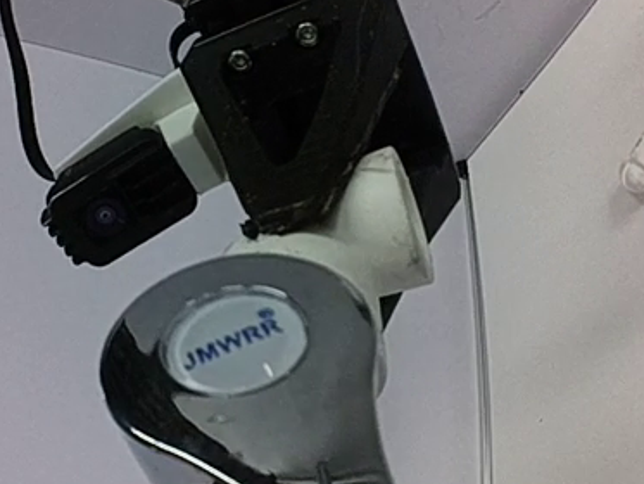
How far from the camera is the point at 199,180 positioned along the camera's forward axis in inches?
7.86

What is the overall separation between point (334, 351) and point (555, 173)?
702 mm

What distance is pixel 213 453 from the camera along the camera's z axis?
0.067m

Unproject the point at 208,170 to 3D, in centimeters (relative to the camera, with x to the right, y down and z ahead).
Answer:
(-3.9, -2.4, 19.8)

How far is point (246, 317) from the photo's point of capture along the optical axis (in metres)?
0.081

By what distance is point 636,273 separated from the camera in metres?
0.535

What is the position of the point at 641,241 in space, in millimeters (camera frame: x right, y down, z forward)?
(323, 4, 537)

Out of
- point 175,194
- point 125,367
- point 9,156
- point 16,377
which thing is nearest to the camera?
point 125,367

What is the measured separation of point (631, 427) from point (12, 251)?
28.10 inches

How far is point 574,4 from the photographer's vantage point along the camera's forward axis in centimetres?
69.8

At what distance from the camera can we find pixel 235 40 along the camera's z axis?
6.03 inches

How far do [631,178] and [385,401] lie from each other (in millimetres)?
408

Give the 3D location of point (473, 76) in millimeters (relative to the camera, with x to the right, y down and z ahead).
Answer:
(231, -244, 841)

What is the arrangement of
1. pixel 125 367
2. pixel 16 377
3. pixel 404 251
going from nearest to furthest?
1. pixel 125 367
2. pixel 404 251
3. pixel 16 377

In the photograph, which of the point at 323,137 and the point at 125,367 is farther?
the point at 323,137

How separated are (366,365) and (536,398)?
2.085ft

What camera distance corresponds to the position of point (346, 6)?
0.144 m

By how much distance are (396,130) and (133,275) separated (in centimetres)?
58.9

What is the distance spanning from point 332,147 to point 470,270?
807 millimetres

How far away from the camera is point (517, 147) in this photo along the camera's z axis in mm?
806

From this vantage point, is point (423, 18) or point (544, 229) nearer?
point (544, 229)

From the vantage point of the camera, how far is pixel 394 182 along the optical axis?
0.119 meters

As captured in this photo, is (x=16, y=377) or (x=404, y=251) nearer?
(x=404, y=251)
